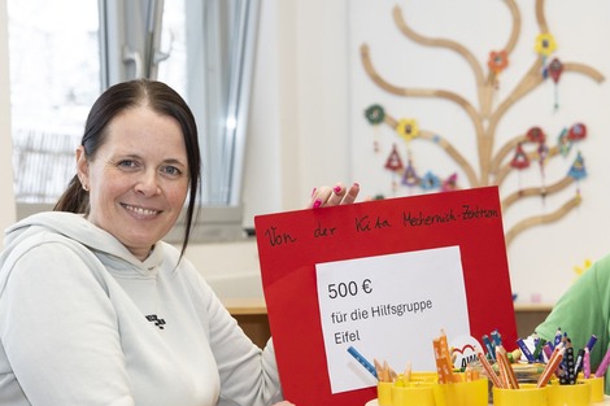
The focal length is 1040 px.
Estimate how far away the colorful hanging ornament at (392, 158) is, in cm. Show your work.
Endpoints: (394, 144), (394, 171)
Physical size ≈ 11.9 cm
Size in the image = 171 - 144 = 27 px
Depth = focal length · physical size / size in the image = 1040 · 11.9 / 27 = 458.4 cm
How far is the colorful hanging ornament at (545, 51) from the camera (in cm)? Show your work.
Endpoints: (549, 32), (543, 71)
Physical size ≈ 16.5 cm
Size in the image = √((549 - 543)² + (71 - 32)²) = 39 px
Depth = focal length · physical size / size in the image = 1040 · 16.5 / 39 = 440.0 cm
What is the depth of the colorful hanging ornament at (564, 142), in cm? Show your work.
Endpoints: (564, 128), (564, 156)
Physical size ≈ 11.7 cm
Size in the image = 156 - 128 = 28 px
Depth = focal length · physical size / size in the image = 1040 · 11.7 / 28 = 434.6 cm
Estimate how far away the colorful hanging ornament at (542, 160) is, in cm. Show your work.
Endpoints: (542, 141), (542, 178)
Physical size ≈ 15.4 cm
Size in the image = 178 - 141 = 37 px
Depth = focal length · physical size / size in the image = 1040 · 15.4 / 37 = 432.9 cm
